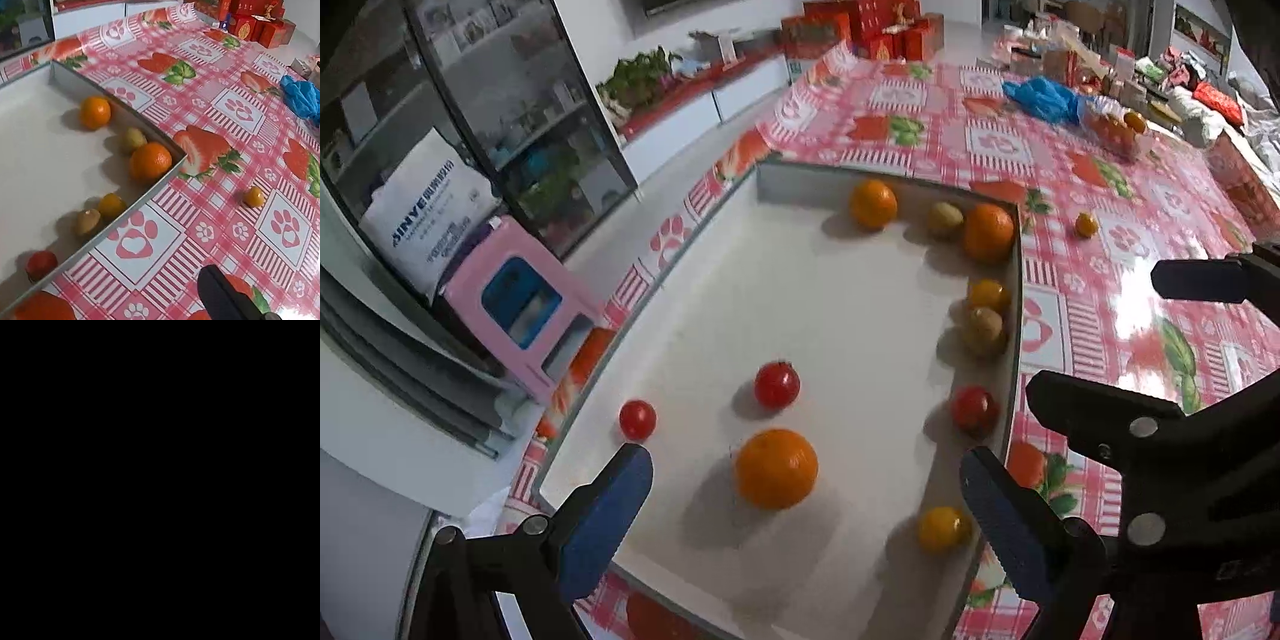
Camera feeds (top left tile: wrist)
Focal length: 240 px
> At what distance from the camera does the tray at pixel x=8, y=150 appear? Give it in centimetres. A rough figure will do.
21cm.
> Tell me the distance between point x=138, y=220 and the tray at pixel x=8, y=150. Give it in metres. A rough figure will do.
0.15m.
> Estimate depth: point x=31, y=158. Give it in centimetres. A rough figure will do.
21cm.
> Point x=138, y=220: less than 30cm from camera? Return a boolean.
True
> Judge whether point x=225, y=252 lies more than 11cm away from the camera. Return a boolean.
True
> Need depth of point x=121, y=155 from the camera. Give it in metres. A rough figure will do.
0.24m.
